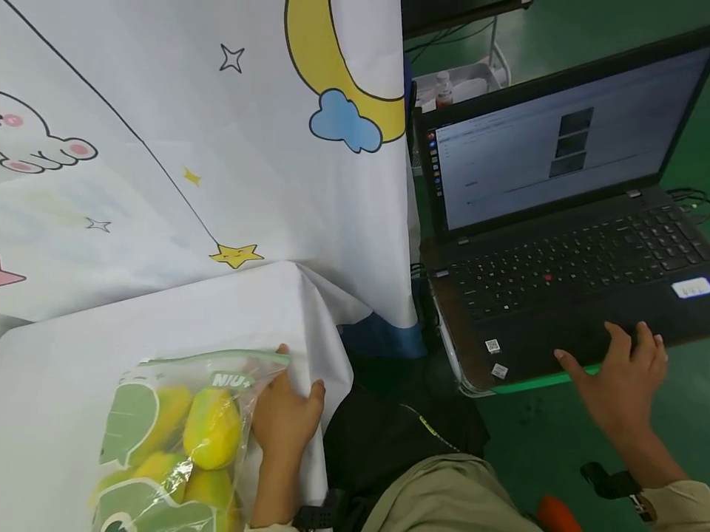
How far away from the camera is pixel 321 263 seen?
2.211 ft

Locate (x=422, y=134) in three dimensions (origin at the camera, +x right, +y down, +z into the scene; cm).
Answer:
(8.4, -18.1, 42.9)

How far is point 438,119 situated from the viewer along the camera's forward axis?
1.358 feet

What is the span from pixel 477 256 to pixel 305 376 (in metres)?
0.333

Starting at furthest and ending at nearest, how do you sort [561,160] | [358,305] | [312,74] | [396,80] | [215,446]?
1. [358,305]
2. [561,160]
3. [215,446]
4. [312,74]
5. [396,80]

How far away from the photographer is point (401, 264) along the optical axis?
1.748ft

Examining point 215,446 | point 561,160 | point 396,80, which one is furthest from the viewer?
point 561,160

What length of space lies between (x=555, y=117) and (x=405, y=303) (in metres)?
0.390

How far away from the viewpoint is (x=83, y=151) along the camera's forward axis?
0.427m

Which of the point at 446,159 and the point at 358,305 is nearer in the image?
the point at 446,159

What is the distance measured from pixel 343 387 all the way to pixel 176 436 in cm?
23.9

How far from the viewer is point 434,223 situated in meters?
0.557

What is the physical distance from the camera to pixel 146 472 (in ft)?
1.229

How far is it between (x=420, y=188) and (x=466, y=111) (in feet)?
0.454

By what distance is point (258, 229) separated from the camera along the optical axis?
20.77 inches

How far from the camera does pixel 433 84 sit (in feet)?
3.808

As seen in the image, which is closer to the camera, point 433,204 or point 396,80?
point 396,80

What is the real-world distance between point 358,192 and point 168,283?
0.443m

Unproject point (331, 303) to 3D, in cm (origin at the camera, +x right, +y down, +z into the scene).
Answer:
(-4.7, 8.2, 68.6)

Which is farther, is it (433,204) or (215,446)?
(433,204)

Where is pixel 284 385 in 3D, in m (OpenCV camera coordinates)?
(-0.096, 0.182, 0.476)

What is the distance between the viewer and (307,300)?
586 mm

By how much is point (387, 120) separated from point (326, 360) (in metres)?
0.410
